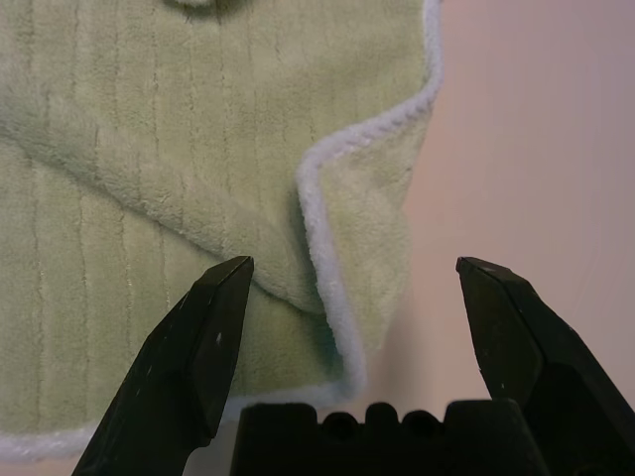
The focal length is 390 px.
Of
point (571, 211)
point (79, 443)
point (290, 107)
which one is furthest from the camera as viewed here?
point (571, 211)

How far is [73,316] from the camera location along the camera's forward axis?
0.131 meters

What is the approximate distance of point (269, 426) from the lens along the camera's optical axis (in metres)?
0.063

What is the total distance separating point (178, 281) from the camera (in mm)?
147

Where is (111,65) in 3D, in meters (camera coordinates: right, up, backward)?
(-0.076, 0.066, -0.145)

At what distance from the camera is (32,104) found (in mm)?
131

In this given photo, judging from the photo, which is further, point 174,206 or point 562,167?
point 562,167

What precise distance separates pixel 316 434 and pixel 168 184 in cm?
11.4

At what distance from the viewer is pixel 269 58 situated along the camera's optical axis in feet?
0.565

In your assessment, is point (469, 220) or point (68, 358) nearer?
point (68, 358)

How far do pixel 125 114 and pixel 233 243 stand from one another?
0.063 m

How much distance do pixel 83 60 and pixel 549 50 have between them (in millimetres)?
286

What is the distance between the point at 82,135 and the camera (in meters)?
0.136

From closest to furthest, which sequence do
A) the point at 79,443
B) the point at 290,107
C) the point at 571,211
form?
the point at 79,443, the point at 290,107, the point at 571,211

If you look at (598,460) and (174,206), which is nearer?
(598,460)

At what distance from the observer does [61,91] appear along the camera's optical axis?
0.447 ft

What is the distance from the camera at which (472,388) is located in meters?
0.203

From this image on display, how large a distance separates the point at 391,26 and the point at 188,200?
0.445 feet

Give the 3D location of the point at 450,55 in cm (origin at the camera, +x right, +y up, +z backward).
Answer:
(7.8, 10.7, -22.1)

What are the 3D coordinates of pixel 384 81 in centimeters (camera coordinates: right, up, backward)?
(3.5, 7.9, -19.1)

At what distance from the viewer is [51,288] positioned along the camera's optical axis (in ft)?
0.423

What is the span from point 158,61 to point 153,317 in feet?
0.327
